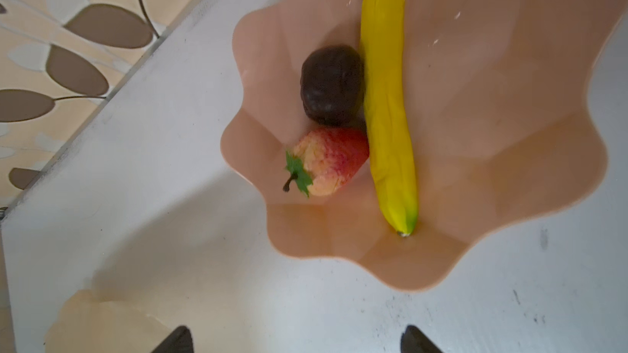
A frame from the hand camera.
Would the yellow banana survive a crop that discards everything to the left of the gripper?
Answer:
yes
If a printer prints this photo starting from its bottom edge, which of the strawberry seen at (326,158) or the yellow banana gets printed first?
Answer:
the strawberry
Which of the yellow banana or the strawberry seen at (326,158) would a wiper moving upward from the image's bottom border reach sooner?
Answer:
the strawberry
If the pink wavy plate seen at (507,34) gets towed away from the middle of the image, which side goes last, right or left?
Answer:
left
